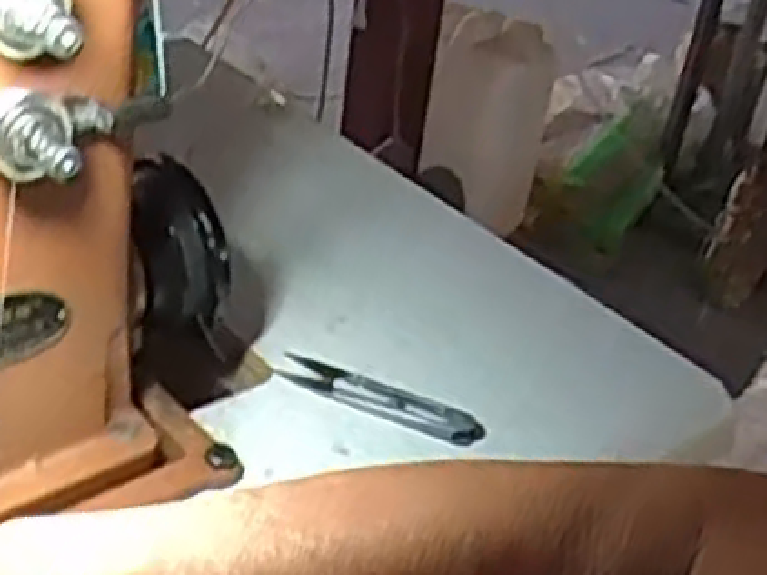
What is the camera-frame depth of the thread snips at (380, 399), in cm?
60.5
